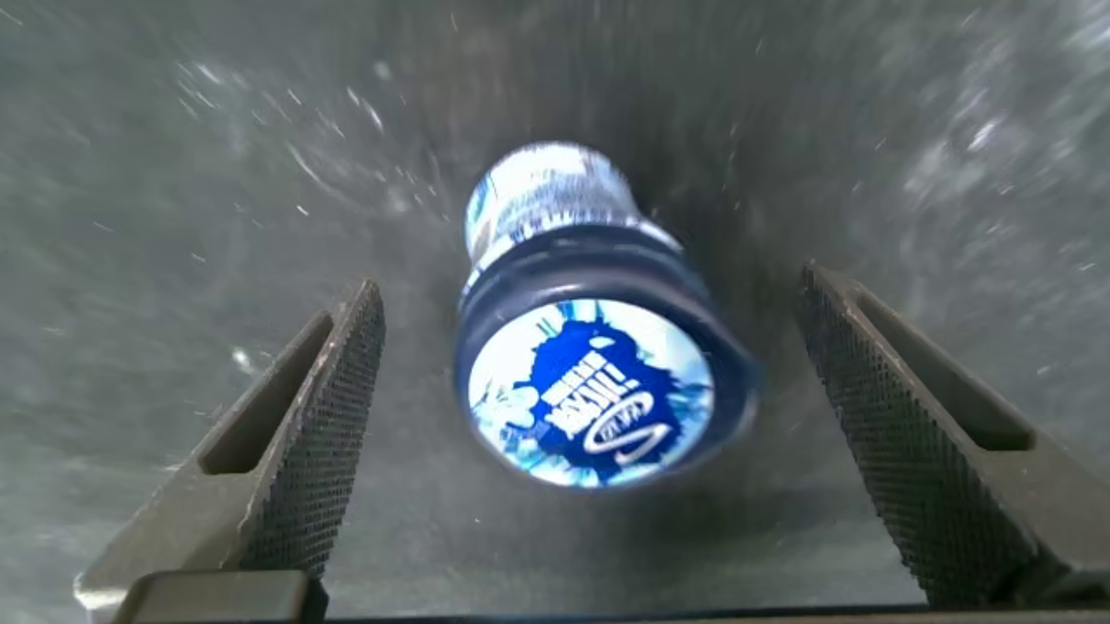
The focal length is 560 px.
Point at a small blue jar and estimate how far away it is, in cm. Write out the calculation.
Location: (607, 373)
Edges: (461, 401), (683, 255)
Span in the image = √((683 - 461)² + (401 - 255)²) = 266 px
True span ≈ 4.6 cm
Distance = focal length × true span / span in the image = 560 × 4.6 / 266 = 9.7 cm
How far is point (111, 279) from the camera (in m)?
0.16
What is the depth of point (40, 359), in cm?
16.8
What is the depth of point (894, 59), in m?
0.15
